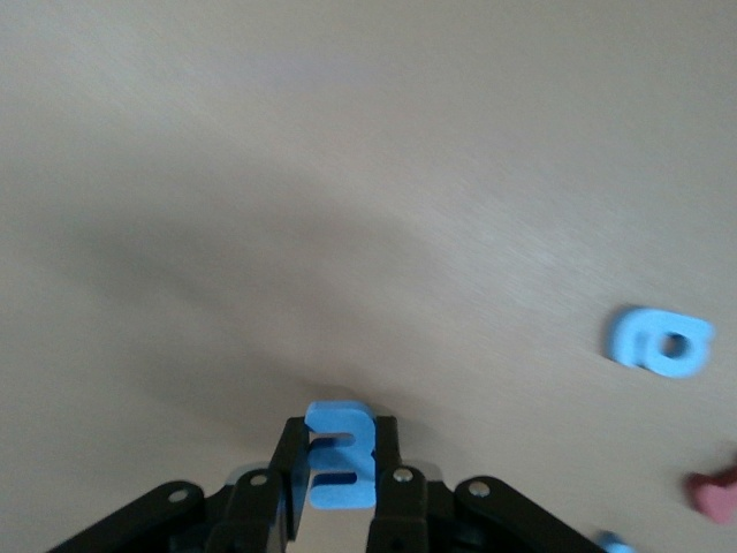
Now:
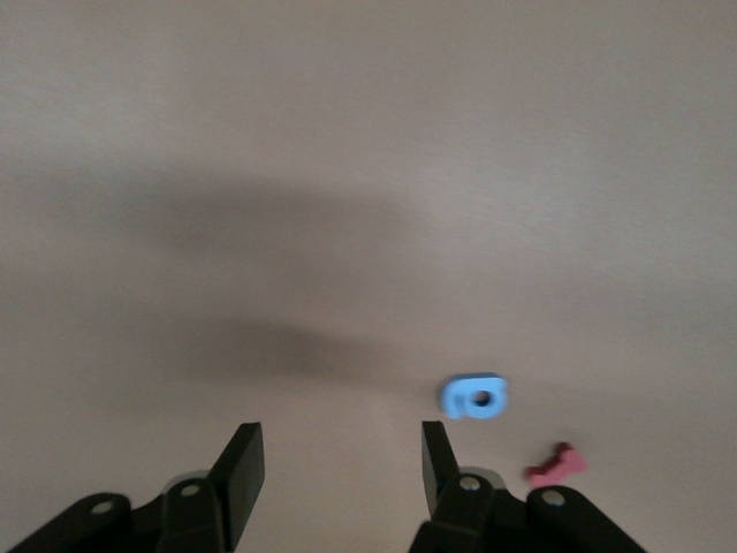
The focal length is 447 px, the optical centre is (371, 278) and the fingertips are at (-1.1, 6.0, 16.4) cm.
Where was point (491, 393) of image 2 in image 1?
[689, 340]
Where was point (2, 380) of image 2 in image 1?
out of view
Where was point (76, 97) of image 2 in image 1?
out of view
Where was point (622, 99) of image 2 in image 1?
out of view
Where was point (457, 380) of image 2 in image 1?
[644, 310]
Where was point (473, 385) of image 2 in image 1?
[666, 323]
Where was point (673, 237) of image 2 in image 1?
out of view
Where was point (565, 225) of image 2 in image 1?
out of view
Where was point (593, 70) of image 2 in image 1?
out of view
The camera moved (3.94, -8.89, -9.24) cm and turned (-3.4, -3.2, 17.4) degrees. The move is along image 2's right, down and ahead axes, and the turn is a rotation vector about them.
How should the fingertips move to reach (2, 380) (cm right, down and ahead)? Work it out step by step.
Same point in image 1: out of view, so can't triangulate
Depth by eye: about 25.2 cm
Right of the camera: about -21.0 cm
Down from the camera: about 5.8 cm
From the fingertips = (right, down, depth) - fingertips = (-21.0, 5.8, 25.2) - (-1.1, 6.0, 16.4) = (-19.9, -0.2, 8.8) cm
Would closing now pinch that exact spot? no
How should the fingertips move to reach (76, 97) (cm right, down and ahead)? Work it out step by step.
Same point in image 1: out of view, so can't triangulate
Depth by eye: about 22.7 cm
Right of the camera: about -15.2 cm
Down from the camera: about -9.3 cm
From the fingertips = (right, down, depth) - fingertips = (-15.2, -9.3, 22.7) - (-1.1, 6.0, 16.4) = (-14.1, -15.3, 6.3) cm
Would closing now pinch that exact spot? no
